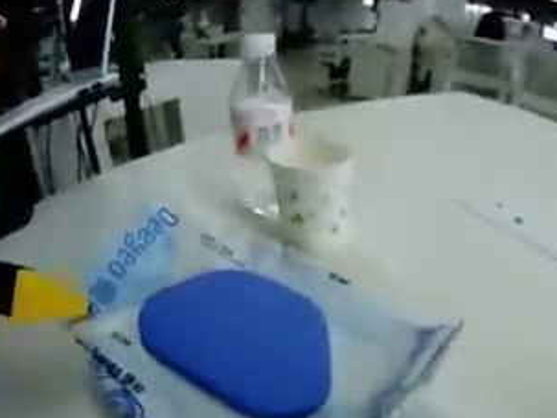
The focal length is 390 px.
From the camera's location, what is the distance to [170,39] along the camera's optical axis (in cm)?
474.8

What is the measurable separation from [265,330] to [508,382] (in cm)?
14.8

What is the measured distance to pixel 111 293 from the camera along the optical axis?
0.21m

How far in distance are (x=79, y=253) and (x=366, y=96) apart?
3767mm

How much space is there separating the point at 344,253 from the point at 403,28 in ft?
11.19

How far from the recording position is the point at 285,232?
1.082 ft

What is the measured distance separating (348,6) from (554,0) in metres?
2.91

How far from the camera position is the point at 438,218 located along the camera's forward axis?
1.183 ft

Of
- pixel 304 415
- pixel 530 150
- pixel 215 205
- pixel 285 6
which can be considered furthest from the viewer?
pixel 285 6

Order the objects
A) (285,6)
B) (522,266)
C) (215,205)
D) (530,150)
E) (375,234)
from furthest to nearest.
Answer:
(285,6) > (530,150) > (215,205) > (375,234) > (522,266)

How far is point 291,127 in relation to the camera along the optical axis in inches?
14.75

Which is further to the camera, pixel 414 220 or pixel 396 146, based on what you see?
pixel 396 146

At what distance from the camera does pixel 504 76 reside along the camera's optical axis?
2.26m

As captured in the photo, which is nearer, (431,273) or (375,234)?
(431,273)

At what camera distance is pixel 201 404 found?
0.16 meters

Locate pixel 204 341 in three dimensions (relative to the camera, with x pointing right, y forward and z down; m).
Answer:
(-0.038, 0.182, 0.063)

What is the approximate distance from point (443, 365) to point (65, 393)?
0.26 m

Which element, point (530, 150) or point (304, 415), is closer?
point (304, 415)

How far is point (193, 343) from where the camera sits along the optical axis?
7.14 inches

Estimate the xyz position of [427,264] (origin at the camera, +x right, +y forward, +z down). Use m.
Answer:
(0.121, 0.298, 0.043)

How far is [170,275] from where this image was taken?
0.733 feet

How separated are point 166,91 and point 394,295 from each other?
196.0 cm

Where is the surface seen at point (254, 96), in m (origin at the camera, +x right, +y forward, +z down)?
(-0.025, 0.348, -0.103)
